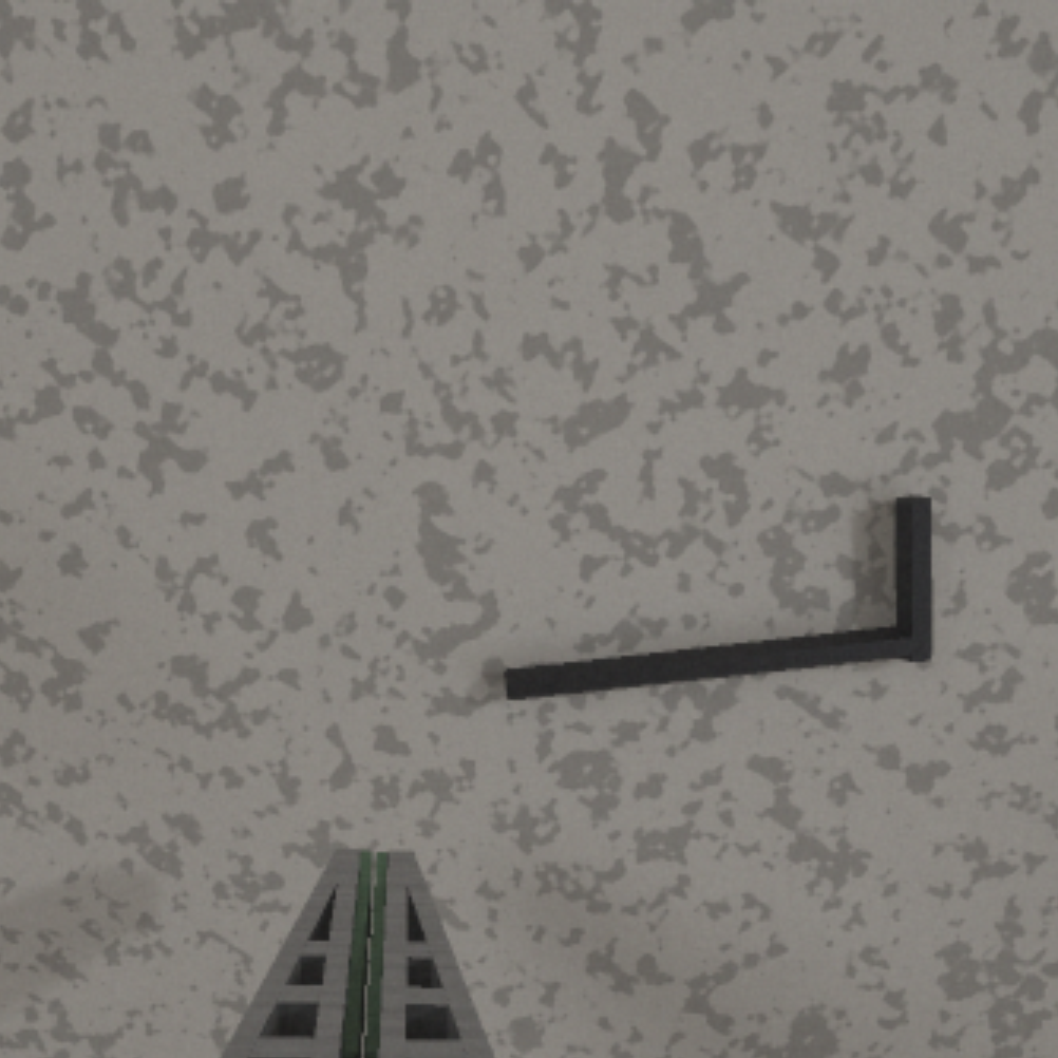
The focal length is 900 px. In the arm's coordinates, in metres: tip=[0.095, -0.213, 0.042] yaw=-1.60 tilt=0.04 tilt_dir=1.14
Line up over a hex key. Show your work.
Hex key: at (768, 654)
Where the gripper would land: (387, 777)
Offset right in the picture ≈ 0.058 m
Offset up in the picture ≈ 0.025 m
Picture right, in the arm's axes = (cos(yaw), sin(yaw)) = (cos(-1.60), sin(-1.60)) = (-0.029, -1.000)
Picture up, in the arm's axes = (-sin(yaw), cos(yaw)) = (1.000, -0.029)
Move = offset right * picture right + offset up * picture up = 0.058 * (-0.029, -1.000) + 0.025 * (1.000, -0.029) = (0.023, -0.059) m
Target = tip + move = (0.095, -0.213) + (0.023, -0.059) = (0.118, -0.272) m
Distance to move = sqrt(0.023^2 + (-0.059)^2) = 0.063 m
Already lined up (within 0.02 m)? 0.063 >= 0.02, so no
